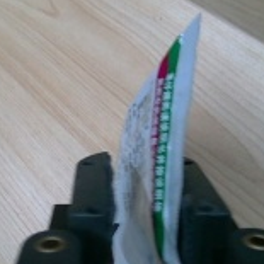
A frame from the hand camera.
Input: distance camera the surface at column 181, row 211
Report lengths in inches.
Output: 3.1in
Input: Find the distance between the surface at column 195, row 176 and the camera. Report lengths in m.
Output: 0.090m
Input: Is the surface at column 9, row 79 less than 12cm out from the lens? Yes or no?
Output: no
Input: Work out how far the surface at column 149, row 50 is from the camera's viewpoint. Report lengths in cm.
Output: 18.0cm
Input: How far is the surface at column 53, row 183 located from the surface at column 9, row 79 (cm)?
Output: 6.9cm
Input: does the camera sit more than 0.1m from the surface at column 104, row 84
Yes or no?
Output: yes
